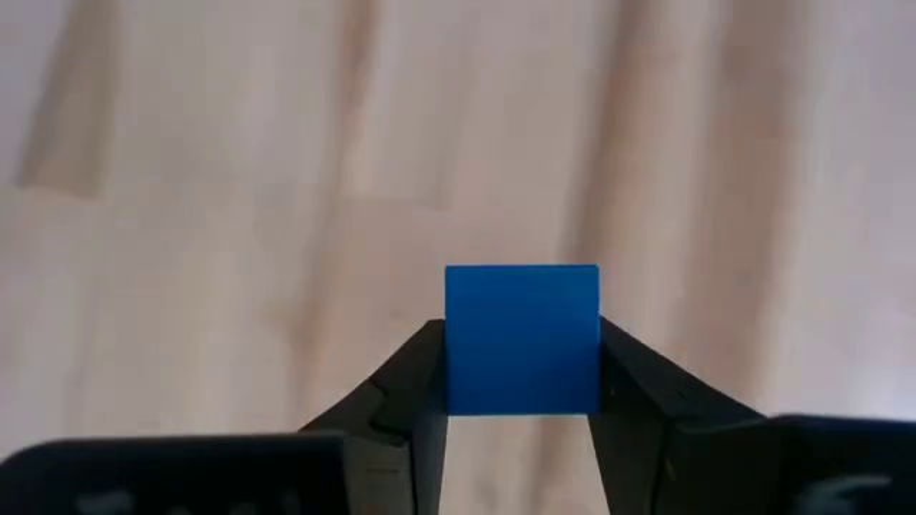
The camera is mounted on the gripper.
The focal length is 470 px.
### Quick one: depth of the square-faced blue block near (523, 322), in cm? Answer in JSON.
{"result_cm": 9.2}

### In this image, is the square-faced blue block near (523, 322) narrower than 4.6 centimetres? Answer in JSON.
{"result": true}

